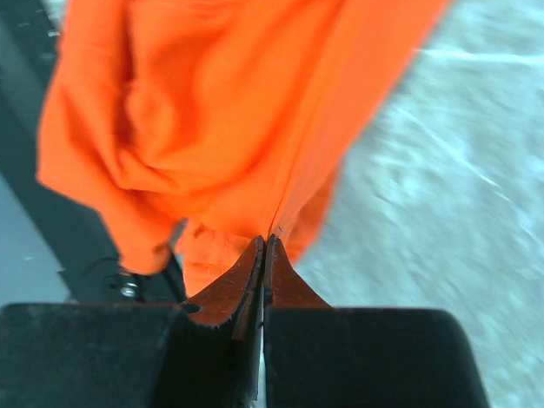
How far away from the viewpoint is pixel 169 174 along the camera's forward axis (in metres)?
0.225

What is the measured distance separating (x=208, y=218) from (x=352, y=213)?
11.1 cm

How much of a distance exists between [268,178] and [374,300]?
0.512ft

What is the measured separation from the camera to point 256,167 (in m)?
0.224

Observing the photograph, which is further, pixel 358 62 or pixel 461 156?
pixel 461 156

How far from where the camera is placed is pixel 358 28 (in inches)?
7.65

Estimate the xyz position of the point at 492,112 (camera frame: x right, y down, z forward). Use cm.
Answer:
(14.7, -6.1, 22.3)

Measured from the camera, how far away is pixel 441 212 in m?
0.255

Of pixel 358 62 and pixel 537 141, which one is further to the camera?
pixel 537 141

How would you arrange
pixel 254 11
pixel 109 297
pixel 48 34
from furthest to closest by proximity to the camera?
pixel 109 297 > pixel 48 34 > pixel 254 11

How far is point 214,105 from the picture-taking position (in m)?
0.211

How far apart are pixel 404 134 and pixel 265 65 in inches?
4.25

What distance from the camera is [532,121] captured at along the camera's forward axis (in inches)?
8.71

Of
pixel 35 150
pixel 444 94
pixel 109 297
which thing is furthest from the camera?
pixel 109 297

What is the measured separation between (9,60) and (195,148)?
175 mm

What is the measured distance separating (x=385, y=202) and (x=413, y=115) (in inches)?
2.65

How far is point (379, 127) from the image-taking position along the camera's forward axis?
9.41 inches

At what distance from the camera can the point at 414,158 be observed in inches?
9.58

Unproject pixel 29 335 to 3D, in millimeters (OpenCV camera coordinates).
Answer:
(-23, 13, 33)

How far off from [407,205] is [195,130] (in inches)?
6.45

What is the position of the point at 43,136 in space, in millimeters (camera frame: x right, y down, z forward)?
(-166, -49, 249)

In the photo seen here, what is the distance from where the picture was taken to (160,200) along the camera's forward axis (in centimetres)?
24.8

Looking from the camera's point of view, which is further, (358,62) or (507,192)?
(507,192)
